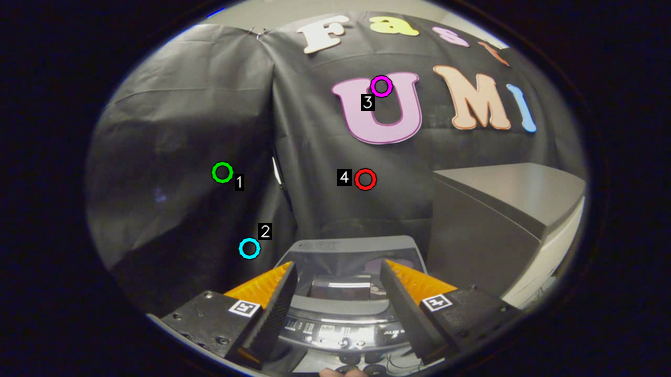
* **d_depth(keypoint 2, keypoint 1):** 6 centimeters
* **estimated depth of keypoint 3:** 28 centimeters
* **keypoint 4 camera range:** 34 centimeters
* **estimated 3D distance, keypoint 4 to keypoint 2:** 33 centimeters
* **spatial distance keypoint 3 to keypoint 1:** 40 centimeters
